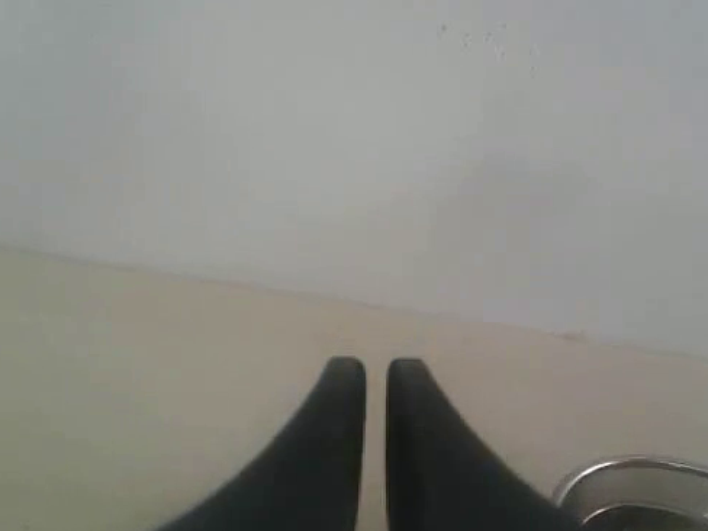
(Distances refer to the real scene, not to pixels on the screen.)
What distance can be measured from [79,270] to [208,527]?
2.211 feet

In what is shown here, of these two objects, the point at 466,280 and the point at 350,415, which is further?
the point at 466,280

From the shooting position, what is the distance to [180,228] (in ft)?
2.30

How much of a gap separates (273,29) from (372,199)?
179 mm

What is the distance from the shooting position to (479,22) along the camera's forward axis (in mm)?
613

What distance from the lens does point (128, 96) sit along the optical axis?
647 mm

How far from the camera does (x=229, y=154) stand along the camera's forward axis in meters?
0.67

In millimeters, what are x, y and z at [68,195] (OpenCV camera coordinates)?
(-266, -66, 684)

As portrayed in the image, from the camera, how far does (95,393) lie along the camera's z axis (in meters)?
0.52

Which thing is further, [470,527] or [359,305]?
[359,305]

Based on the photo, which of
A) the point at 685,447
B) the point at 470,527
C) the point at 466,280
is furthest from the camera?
the point at 466,280

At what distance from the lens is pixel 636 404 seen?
2.138ft

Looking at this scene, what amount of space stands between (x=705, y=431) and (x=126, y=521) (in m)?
0.48

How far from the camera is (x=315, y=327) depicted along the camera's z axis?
67.7 cm

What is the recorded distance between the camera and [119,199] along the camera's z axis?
687 millimetres

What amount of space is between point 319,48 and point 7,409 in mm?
373

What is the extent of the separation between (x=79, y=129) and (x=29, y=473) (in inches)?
13.30

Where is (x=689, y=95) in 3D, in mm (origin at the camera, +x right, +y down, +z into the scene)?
(306, -155, 638)

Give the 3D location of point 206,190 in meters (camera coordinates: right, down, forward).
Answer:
(-0.140, -0.071, 0.685)

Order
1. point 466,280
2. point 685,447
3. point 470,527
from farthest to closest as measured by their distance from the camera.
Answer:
point 466,280, point 685,447, point 470,527

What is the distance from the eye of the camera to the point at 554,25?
24.10 inches

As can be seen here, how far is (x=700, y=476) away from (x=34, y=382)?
434 millimetres

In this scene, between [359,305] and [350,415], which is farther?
[359,305]
